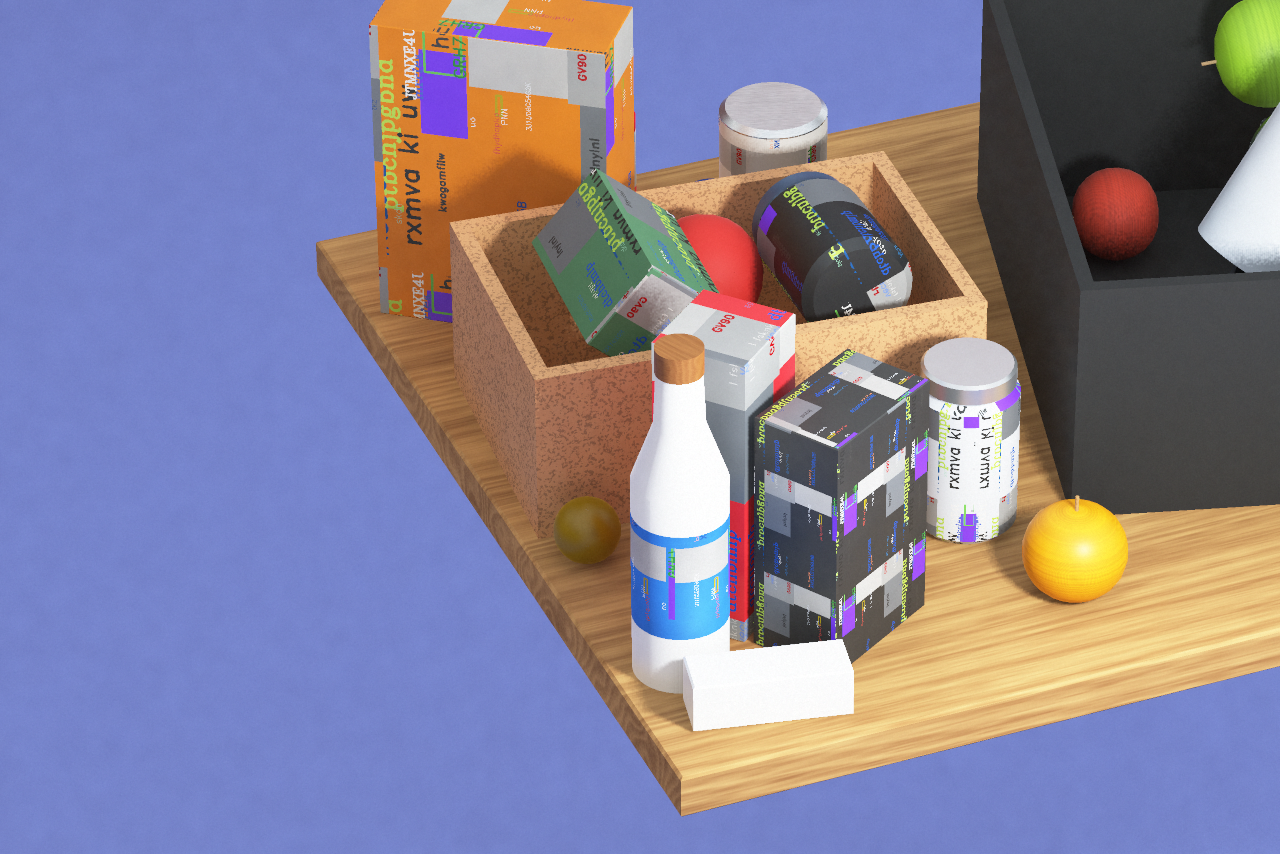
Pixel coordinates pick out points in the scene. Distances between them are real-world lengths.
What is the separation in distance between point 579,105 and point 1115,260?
1.368 feet

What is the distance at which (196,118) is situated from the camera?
560.3 centimetres

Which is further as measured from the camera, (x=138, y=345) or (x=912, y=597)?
(x=138, y=345)

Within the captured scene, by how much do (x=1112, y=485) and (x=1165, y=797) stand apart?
1235mm

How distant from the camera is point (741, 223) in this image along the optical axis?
356.5 centimetres

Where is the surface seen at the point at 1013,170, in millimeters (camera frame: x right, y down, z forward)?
(249, -171, 3585)

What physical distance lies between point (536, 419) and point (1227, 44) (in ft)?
1.885

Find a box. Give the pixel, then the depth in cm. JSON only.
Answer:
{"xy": [841, 506], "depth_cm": 322.1}

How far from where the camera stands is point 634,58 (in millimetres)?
5702

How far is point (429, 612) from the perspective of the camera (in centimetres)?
485.3

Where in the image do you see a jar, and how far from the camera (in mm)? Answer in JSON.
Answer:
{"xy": [828, 249], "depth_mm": 3419}

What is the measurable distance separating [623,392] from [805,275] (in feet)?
0.481

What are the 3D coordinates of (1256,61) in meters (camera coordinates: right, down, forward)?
(0.412, -0.244, 3.591)

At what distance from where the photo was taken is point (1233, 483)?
11.247ft

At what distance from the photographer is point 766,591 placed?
10.790ft

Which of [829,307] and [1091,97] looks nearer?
[829,307]

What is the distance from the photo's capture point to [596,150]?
11.566 ft

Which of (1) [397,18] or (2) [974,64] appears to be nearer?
(1) [397,18]

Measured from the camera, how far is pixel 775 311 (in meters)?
3.259
